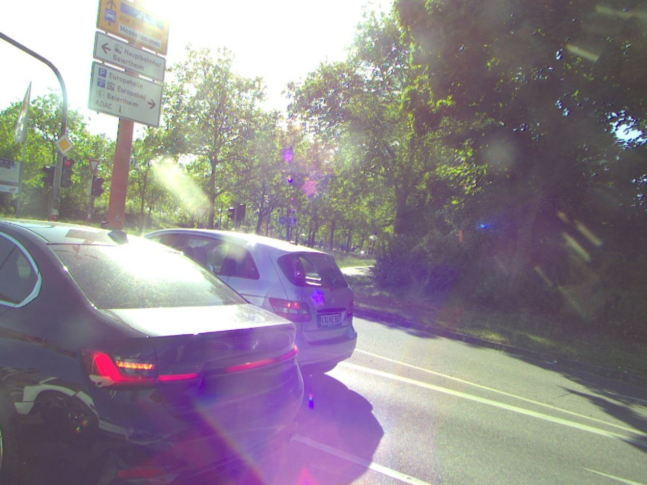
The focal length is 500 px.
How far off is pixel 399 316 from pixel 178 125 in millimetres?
25750

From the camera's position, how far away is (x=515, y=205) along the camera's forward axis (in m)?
13.1

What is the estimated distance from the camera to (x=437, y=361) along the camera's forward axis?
857 centimetres

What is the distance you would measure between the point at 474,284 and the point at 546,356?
18.2 feet

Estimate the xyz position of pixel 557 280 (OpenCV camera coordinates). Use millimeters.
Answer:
(6285, 1000, 13964)

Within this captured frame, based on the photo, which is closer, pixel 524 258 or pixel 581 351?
pixel 581 351

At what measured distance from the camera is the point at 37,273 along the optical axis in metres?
2.61

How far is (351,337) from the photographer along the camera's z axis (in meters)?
5.97

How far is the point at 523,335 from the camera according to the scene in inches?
470

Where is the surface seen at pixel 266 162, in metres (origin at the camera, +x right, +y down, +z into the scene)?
(-3.98, -5.35, 34.88)

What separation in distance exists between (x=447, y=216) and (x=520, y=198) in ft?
23.1

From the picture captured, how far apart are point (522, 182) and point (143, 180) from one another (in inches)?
1815

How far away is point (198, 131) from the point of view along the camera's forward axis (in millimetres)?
39256

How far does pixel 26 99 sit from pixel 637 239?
3672 centimetres

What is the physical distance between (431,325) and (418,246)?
17.7ft

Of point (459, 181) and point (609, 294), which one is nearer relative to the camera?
point (609, 294)

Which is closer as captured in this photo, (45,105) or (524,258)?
(524,258)

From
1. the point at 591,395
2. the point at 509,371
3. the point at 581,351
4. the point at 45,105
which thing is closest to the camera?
the point at 591,395

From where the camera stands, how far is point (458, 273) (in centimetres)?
1567

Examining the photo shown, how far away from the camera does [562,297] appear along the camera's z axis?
13.1 meters

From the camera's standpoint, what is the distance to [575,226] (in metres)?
17.9

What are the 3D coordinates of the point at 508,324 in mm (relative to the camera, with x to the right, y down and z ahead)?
(4616, 1992, 12932)

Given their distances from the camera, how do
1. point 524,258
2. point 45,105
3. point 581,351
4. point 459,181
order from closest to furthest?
point 581,351 → point 524,258 → point 459,181 → point 45,105
